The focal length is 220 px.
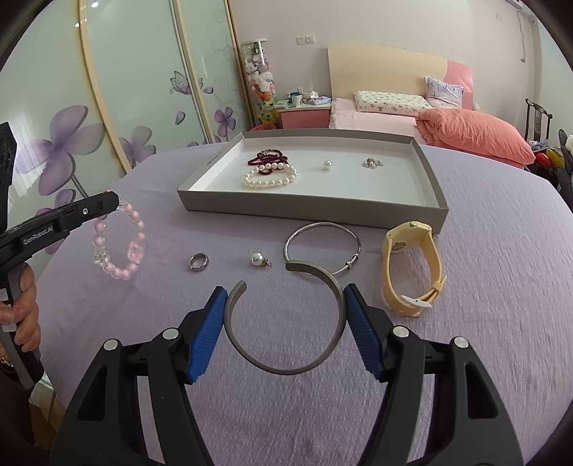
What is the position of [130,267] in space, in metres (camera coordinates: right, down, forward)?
(-0.164, 0.037, 0.189)

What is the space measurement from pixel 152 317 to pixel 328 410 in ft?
0.572

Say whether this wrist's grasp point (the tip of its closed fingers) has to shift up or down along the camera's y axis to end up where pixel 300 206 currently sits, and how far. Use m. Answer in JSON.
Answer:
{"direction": "up", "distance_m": 0.063}

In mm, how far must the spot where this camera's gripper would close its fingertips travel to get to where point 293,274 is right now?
65

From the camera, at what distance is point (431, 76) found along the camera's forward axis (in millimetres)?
1337

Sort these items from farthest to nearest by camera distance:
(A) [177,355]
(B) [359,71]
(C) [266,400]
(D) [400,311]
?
(B) [359,71] → (D) [400,311] → (C) [266,400] → (A) [177,355]

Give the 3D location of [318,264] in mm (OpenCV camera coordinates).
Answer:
(29, 28, 198)

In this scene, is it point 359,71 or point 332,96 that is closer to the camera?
point 359,71

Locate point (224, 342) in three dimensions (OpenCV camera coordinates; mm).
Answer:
(-49, 86, 154)

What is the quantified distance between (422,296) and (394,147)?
0.941 feet

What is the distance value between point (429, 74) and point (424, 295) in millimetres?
2301

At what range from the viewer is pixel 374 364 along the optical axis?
0.065 meters

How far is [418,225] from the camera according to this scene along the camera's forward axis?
0.162 metres

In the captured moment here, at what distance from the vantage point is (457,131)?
744 millimetres

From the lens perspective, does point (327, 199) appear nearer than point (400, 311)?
No

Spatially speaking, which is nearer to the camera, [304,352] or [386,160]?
[304,352]

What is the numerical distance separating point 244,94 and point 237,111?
10.25 inches

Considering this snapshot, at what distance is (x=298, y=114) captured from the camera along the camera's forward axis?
5.784ft

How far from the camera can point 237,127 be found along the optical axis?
193.7 centimetres

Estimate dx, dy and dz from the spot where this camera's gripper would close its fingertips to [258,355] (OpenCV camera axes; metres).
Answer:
(-0.021, 0.054, 0.015)

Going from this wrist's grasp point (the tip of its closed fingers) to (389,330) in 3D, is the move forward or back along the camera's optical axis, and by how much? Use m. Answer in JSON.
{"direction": "back", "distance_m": 0.056}

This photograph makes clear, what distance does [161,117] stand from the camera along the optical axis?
1.062 m

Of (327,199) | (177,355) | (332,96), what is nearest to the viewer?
(177,355)

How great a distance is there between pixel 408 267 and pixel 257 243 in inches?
5.94

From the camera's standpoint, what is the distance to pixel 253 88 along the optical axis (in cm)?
179.4

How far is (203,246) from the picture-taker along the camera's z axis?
0.774 ft

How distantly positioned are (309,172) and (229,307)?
9.64 inches
